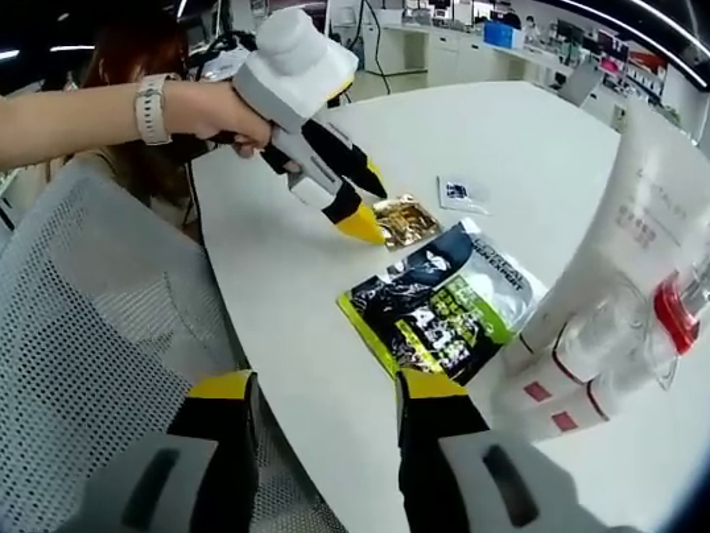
Query: From where the camera stands, is pixel [500, 231] or pixel [298, 469] closer?
Result: Pixel [298, 469].
Query: Which has the lower depth value, pixel [301, 443] or pixel [326, 250]?
Result: Pixel [301, 443].
Query: Camera-to-pixel [560, 264] range? Spell it out.
Result: Twenty-three centimetres.
Query: Between pixel [326, 250] and pixel [560, 264], how far is it? Spell it out.
Result: Twenty-four centimetres.
